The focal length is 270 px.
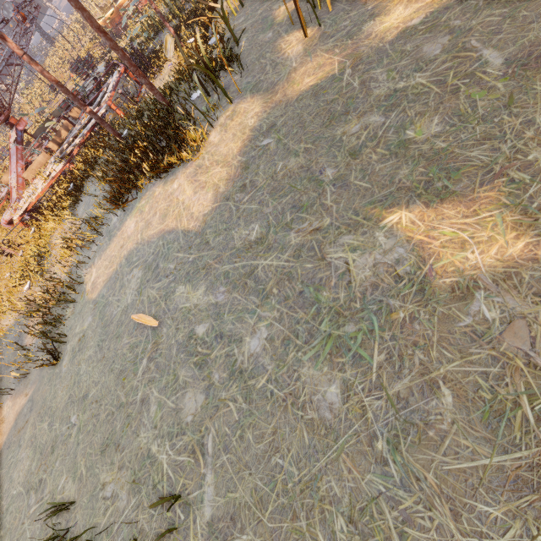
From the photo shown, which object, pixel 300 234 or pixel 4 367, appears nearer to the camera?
pixel 300 234

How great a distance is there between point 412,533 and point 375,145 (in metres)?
3.33

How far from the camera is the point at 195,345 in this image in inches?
125

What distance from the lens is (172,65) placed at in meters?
11.3

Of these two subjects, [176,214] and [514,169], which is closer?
[514,169]

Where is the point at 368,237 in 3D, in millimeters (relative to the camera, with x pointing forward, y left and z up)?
(2580, -939, 310)

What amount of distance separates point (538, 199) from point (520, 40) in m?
1.96

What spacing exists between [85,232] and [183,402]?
5.48 meters

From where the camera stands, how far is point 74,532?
294 cm

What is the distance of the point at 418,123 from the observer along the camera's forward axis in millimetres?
2881

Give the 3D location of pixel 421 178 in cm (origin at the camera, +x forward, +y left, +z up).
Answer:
(257, -143, 87)

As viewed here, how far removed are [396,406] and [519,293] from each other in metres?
1.12

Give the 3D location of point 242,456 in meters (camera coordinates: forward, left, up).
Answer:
(2.31, 0.24, -1.58)

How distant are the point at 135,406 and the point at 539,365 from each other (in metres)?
3.80

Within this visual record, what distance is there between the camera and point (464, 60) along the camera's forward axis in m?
2.95

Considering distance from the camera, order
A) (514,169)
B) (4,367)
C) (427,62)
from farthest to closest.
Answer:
(4,367) > (427,62) > (514,169)

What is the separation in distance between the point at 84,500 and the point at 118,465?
1.97 feet

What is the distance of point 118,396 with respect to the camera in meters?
3.54

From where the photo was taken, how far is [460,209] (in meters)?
2.26

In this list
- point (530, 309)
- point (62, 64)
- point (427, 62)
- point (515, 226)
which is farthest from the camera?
point (62, 64)

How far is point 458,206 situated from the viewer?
2.27m

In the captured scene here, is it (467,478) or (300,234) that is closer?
(467,478)

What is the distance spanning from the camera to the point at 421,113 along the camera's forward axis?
293cm
